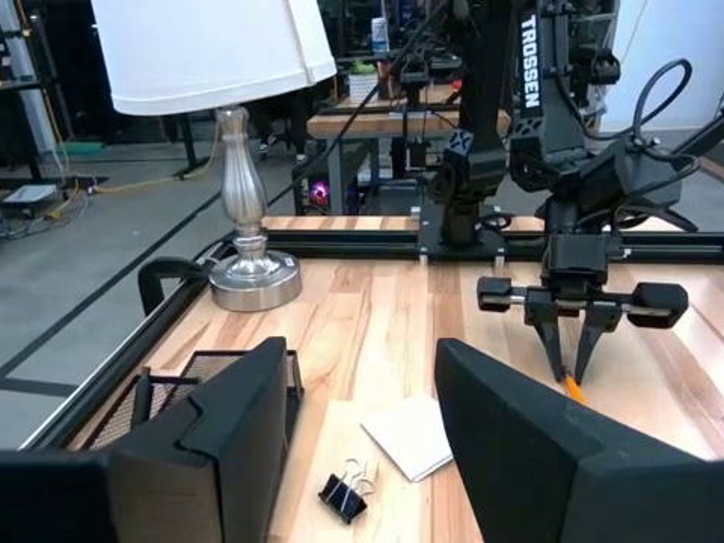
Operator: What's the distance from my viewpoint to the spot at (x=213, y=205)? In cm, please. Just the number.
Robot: 401.7
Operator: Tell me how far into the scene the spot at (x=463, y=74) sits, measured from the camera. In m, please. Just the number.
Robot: 0.633
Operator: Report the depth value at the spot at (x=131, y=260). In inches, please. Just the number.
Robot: 120.9
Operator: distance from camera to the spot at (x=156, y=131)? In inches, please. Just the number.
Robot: 231.9
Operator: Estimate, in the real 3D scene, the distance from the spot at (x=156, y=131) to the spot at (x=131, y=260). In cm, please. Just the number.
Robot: 344.6
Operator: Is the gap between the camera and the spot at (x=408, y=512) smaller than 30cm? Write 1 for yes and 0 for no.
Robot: 0
